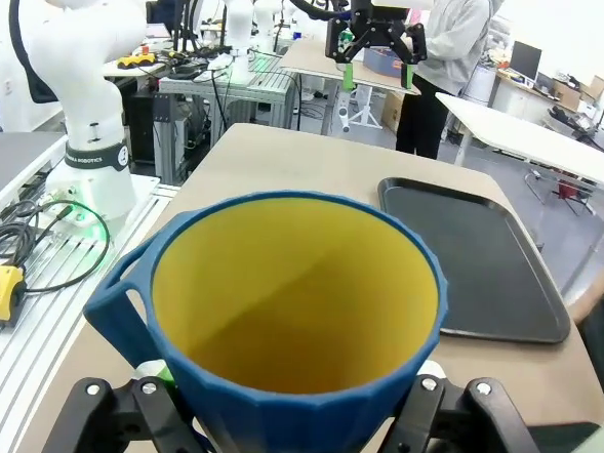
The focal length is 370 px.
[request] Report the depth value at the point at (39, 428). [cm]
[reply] Somewhere near 21.5 cm.
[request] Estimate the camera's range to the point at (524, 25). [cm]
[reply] Approximately 331.5 cm.
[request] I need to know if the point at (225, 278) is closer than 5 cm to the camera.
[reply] no
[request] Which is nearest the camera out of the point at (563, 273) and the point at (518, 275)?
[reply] I'd say the point at (518, 275).
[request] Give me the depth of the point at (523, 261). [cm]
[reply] 51.3 cm or so.
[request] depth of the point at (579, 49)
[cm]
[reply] Looks like 317.1 cm.
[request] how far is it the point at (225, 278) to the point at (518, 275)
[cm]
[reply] About 50.3 cm, straight-line.
